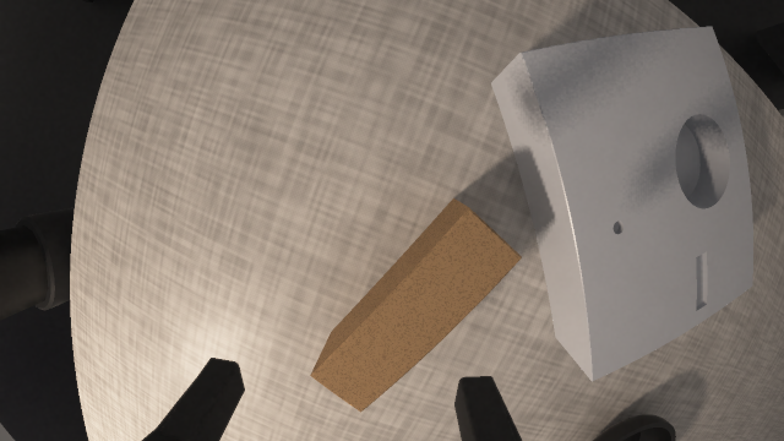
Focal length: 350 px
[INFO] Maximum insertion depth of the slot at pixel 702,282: 0.4 centimetres
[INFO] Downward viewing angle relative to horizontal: 81 deg
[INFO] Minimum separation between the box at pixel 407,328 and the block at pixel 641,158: 2.4 centimetres
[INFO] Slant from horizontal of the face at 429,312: 0 deg
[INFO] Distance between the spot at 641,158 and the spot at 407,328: 12.9 centimetres
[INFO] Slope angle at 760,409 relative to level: 0 deg
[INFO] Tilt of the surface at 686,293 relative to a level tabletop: 0 deg
